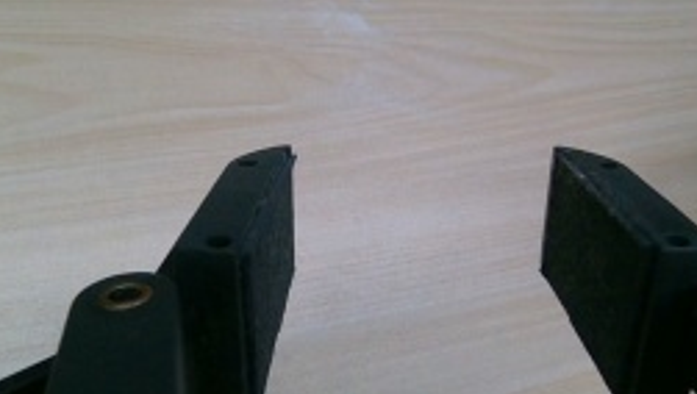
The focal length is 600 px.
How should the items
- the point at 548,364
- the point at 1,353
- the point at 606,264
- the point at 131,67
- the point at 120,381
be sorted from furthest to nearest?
the point at 131,67
the point at 548,364
the point at 1,353
the point at 606,264
the point at 120,381

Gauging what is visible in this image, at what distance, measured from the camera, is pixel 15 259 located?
6.89 inches

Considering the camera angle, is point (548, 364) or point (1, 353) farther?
point (548, 364)

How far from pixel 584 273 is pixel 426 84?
0.168 m

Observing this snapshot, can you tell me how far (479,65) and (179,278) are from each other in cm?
21.6

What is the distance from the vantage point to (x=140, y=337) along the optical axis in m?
0.068

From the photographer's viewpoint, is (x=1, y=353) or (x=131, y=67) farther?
(x=131, y=67)

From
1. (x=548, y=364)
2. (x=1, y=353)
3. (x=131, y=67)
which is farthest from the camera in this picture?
(x=131, y=67)

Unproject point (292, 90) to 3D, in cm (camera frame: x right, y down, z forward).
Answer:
(-2.1, -4.1, 23.4)

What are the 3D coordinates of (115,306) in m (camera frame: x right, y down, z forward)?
(-0.028, 0.013, 0.074)

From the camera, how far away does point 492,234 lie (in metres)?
0.215

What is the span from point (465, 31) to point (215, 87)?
122mm

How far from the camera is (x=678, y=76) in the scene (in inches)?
11.73

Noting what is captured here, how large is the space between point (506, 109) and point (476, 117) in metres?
0.017

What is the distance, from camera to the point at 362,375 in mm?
176

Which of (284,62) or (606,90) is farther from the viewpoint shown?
(606,90)

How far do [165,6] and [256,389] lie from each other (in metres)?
0.199

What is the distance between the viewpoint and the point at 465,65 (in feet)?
0.869

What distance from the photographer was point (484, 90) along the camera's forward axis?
0.258 m

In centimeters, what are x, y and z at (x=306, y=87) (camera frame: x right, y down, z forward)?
(-1.6, -4.3, 23.7)

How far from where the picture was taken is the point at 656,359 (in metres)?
0.081

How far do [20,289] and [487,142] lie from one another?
16.9cm

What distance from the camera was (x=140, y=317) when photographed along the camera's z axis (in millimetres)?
71
